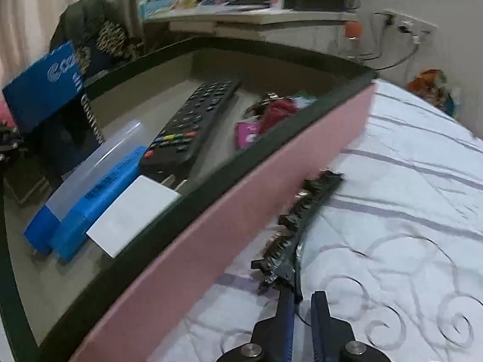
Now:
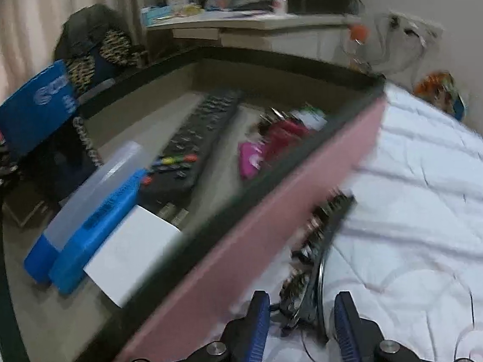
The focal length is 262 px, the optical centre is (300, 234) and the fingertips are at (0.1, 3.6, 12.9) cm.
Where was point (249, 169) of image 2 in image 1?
[244, 144]
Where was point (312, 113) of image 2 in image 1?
[304, 98]
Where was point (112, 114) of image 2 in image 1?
[114, 97]
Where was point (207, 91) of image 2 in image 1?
[205, 77]
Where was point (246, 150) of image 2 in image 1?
[241, 129]
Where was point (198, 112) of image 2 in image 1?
[197, 95]
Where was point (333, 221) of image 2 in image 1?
[321, 194]
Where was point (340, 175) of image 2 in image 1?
[329, 155]
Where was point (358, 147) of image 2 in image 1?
[347, 130]
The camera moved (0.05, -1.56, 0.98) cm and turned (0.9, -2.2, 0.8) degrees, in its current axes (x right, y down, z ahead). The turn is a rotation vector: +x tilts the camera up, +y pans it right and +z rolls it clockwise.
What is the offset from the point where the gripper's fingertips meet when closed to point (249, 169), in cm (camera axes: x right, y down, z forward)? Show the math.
In image 1: (244, 144)
Lens distortion: too large to triangulate
Depth by eye ≈ 16.1 cm
Right of the camera ≈ -3.3 cm
Down from the camera ≈ -4.1 cm
From the fingertips = (right, down, depth) - fingertips = (-3.3, -4.1, 16.1) - (0.1, 3.6, 12.9) = (-3.4, -7.7, 3.2) cm
Is that point where the fingertips would close? no
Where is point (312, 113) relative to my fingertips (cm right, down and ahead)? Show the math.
In image 1: (304, 98)
Lens distortion: too large to triangulate
Depth by eye ≈ 19.1 cm
Right of the camera ≈ 1.0 cm
Down from the camera ≈ -9.5 cm
From the fingertips = (right, down, depth) - fingertips = (1.0, -9.5, 19.1) - (0.1, 3.6, 12.9) = (0.9, -13.1, 6.2) cm
Is that point where the fingertips would close? no
